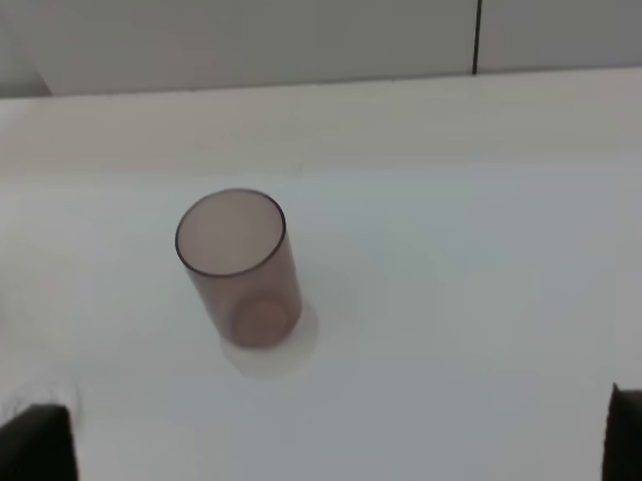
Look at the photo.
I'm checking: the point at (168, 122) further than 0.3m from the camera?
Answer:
Yes.
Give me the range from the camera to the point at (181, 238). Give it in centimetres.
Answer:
43.3cm.
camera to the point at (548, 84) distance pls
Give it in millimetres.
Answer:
640mm.
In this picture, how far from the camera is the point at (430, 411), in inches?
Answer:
17.5in.
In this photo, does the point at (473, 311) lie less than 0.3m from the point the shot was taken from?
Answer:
No.
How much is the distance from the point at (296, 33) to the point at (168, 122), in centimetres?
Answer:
14.4cm.
